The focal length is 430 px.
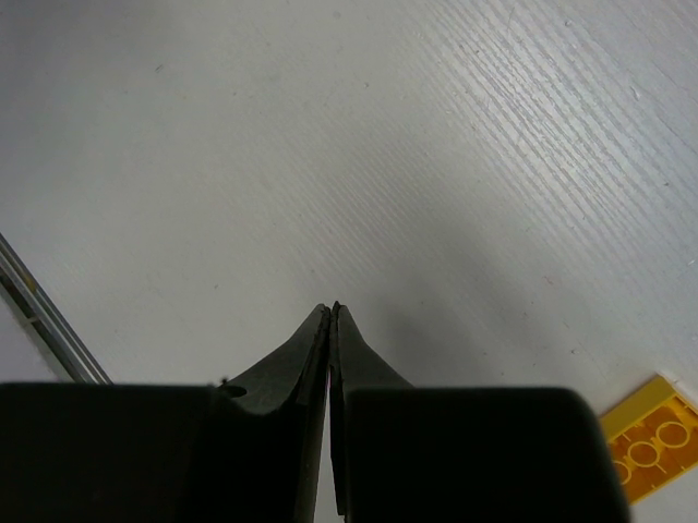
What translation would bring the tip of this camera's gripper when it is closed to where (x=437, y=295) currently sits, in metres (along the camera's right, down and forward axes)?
(0.056, -0.001, 0.090)

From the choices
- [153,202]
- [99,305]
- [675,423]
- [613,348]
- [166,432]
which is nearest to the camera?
[166,432]

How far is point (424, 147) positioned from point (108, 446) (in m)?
0.219

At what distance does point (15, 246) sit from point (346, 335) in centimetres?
35.8

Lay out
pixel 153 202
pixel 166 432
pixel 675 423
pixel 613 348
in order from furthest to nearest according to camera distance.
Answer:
1. pixel 153 202
2. pixel 613 348
3. pixel 675 423
4. pixel 166 432

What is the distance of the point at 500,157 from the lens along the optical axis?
0.217 metres

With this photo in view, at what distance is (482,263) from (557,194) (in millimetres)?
50

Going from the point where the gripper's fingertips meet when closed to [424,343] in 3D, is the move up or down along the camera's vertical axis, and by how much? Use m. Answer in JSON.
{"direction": "down", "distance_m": 0.027}

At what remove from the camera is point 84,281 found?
1.069 feet

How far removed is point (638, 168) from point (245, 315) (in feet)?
0.770

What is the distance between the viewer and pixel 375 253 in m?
0.247

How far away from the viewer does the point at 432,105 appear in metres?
0.223

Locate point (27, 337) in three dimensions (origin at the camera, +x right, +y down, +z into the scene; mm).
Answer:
(-268, 58, 352)

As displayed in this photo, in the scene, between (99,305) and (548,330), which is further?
(99,305)

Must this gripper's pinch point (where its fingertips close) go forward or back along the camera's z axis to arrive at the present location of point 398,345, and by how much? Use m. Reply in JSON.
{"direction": "forward", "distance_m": 0.103}

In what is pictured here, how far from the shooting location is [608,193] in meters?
0.204

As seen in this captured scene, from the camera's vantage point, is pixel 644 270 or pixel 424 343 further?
pixel 424 343

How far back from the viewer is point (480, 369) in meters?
0.240

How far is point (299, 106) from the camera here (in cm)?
24.6

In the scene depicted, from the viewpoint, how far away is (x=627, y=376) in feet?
0.709

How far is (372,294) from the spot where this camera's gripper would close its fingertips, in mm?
105

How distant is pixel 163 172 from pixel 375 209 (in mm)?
149

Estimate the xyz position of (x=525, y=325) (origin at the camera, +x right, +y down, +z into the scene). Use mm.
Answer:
(94, 31, 228)

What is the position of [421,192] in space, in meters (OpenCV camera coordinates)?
(0.039, -0.041, 0.232)

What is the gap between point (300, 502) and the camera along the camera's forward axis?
0.237 ft

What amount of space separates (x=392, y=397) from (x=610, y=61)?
0.739ft

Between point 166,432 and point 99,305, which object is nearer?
point 166,432
